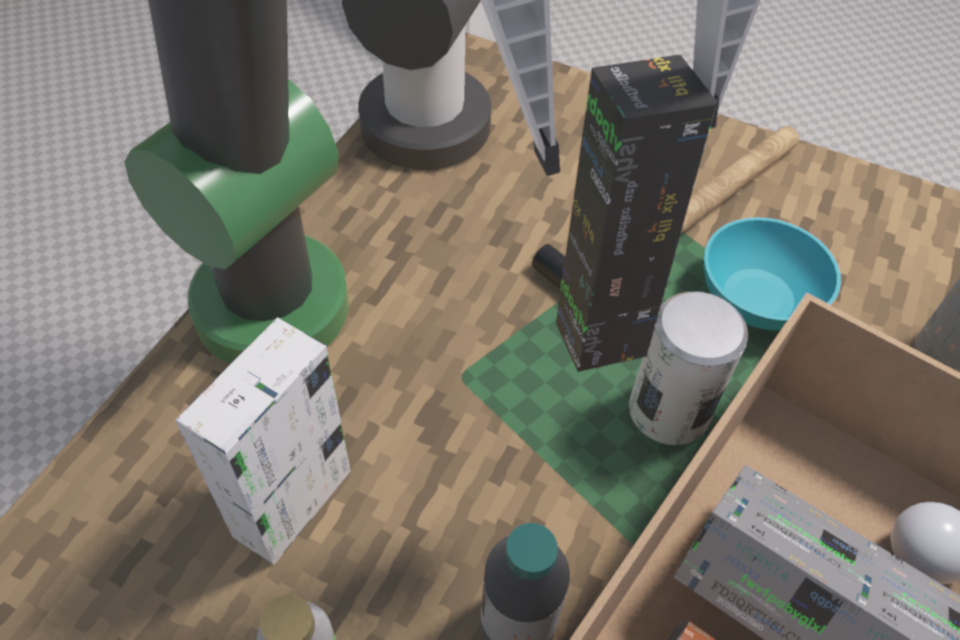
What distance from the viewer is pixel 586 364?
1.617 ft

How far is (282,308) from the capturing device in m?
0.713

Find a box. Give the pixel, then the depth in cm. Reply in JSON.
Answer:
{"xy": [269, 439], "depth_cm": 53.3}

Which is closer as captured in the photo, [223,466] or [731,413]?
[223,466]

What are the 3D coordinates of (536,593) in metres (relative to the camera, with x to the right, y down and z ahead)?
(0.034, 0.162, 0.515)

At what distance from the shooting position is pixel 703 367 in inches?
23.84

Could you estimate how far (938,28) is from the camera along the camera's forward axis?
6.896 feet

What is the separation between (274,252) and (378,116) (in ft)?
0.888

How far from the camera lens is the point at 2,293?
1534 mm

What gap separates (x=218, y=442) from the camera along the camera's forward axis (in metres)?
0.498

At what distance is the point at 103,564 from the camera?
2.057 ft

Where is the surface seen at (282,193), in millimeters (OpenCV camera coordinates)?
(-139, -89, 611)

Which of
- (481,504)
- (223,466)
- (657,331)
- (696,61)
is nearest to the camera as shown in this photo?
(696,61)

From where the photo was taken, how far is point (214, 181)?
0.570 meters

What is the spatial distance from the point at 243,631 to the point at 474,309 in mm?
327

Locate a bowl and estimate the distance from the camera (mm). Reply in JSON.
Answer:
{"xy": [768, 269], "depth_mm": 807}

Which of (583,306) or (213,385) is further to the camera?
(213,385)

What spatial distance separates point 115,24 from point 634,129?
1979 mm

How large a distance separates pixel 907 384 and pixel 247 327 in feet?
1.679
